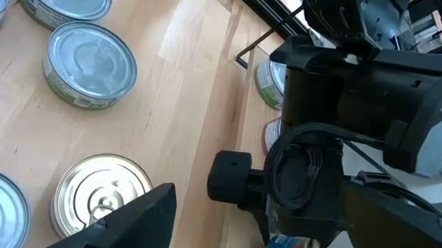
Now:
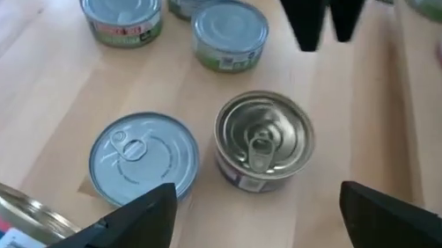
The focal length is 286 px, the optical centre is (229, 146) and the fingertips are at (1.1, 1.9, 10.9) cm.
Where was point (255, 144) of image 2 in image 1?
[96, 213]
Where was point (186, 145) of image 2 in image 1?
[13, 207]
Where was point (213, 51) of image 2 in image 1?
[69, 88]
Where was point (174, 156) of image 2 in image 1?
out of view
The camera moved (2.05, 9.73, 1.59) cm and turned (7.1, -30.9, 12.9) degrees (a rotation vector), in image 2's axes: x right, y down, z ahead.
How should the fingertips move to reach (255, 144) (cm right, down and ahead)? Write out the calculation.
In image 1: (96, 213)
Lens distortion: small
With the camera's turn undone = (96, 213) rotated by (-7.1, 30.9, -12.9) degrees = (277, 255)
Shift in y = 255 - 144 = 111 px
Pixels from centre = 255 - 146 = 109 px
Depth = (focal length * move down - pixels from centre * move ahead) / shift = (286 * 9.73 - 109 * 1.59) / 111 = (2782.78 - 173.31) / 111 = 2609.47 / 111 = 23.5 cm
Right of the camera = (x - centre x) * depth / focal length = (255 - 229) * 23.5 / 286 = 2.1 cm
Down from the camera = (y - centre y) * depth / focal length = (144 - 146) * 23.5 / 286 = -0.2 cm
Offset = (right, down, depth) - fingertips = (2.1, -0.2, 23.5) - (1.1, 1.9, 10.9) = (1.0, -2.1, 12.6) cm
Between the fingers? no
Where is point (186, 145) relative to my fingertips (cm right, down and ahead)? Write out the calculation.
In image 1: (13, 207)
Lens distortion: small
With the camera's turn undone = (13, 207) rotated by (-7.1, 30.9, -12.9) degrees = (212, 254)
Shift in y = 254 - 145 = 109 px
Pixels from centre = 254 - 146 = 108 px
Depth = (focal length * move down - pixels from centre * move ahead) / shift = (286 * 9.73 - 108 * 1.59) / 109 = (2782.78 - 171.72) / 109 = 2611.06 / 109 = 24.0 cm
Right of the camera = (x - centre x) * depth / focal length = (186 - 229) * 24.0 / 286 = -3.6 cm
Down from the camera = (y - centre y) * depth / focal length = (145 - 146) * 24.0 / 286 = -0.1 cm
Offset = (right, down, depth) - fingertips = (-3.6, -0.1, 24.0) - (1.1, 1.9, 10.9) = (-4.7, -2.0, 13.1) cm
Between the fingers? no
